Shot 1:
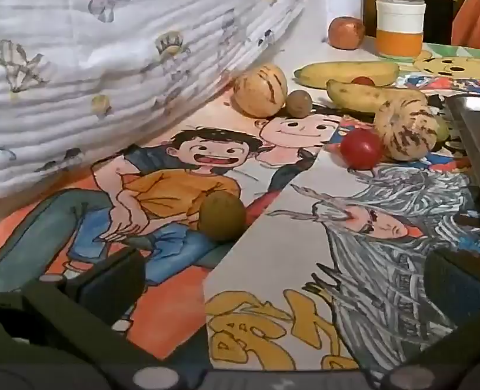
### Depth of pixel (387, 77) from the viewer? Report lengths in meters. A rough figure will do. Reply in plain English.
It's 0.52 meters away.

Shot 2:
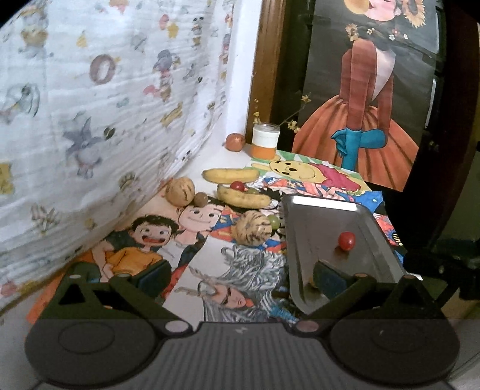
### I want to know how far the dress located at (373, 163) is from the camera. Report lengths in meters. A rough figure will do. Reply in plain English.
That's 0.88 meters.

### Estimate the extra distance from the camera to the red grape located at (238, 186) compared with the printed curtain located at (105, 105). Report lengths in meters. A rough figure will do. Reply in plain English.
Approximately 0.27 meters.

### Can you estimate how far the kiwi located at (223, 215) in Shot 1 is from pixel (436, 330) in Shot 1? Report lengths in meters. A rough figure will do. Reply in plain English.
Straight line: 0.13 meters.

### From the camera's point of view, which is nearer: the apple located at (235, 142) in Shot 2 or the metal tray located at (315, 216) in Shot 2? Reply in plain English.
The metal tray is closer to the camera.

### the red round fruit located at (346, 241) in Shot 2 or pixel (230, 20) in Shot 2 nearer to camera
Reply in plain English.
the red round fruit located at (346, 241) in Shot 2

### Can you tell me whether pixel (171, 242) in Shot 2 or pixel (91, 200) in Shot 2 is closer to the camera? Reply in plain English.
That's pixel (91, 200) in Shot 2.

